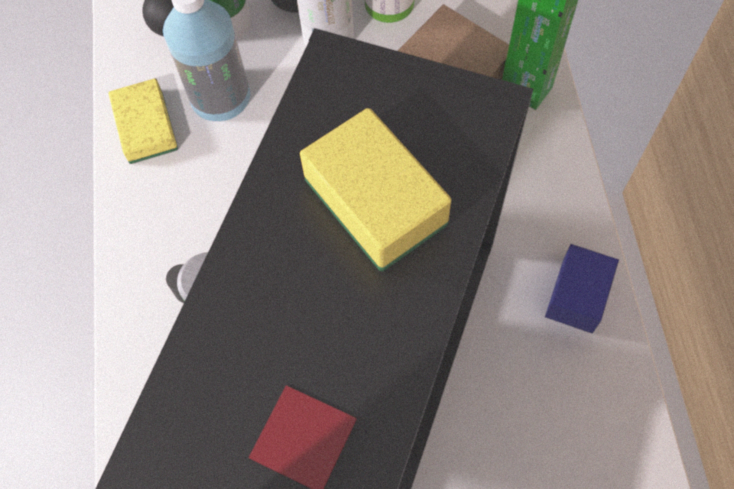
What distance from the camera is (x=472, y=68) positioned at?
3.037 feet

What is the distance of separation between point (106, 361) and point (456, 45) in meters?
0.502

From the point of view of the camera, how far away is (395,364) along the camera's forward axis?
542 mm

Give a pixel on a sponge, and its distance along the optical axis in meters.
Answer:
(375, 189), 0.550 meters

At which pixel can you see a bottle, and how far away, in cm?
(207,59), 85.3 cm

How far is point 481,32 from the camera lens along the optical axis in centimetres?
94.5

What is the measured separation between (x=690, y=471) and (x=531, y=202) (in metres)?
0.906

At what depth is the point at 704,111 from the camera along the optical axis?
1.354m

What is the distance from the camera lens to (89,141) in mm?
1888

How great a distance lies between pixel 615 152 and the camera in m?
1.836

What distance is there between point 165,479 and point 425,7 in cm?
68.4

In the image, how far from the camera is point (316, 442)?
521 millimetres

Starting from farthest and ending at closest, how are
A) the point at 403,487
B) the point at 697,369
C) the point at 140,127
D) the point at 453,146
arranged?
the point at 697,369 > the point at 140,127 > the point at 403,487 > the point at 453,146

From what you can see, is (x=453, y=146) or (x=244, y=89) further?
(x=244, y=89)

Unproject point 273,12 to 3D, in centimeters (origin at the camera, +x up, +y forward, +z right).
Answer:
(27.9, 101.7, -11.3)

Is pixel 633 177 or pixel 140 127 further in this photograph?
pixel 633 177

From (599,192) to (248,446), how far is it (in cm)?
53.1

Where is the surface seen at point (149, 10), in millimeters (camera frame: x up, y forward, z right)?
(267, 962, -247)

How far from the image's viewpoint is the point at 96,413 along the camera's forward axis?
0.823 metres
